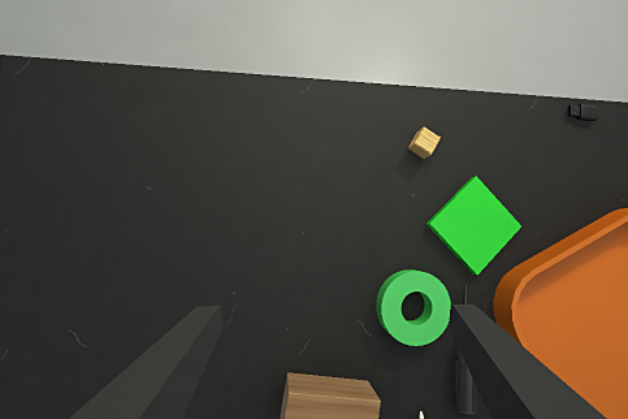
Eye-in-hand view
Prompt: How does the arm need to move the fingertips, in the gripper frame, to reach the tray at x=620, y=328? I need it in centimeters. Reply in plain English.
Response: The arm brings its fingertips to the tray at x=620, y=328 by translating the gripper 31.9 cm right, 17.2 cm down and 25.2 cm forward.

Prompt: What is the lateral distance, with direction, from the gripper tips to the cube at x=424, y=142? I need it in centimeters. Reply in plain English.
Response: Measured sideways from the fingers, the position of the cube at x=424, y=142 is 9.0 cm right.

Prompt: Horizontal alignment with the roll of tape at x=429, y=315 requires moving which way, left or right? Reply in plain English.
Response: Horizontally, the roll of tape at x=429, y=315 is offset from the gripper to the right.

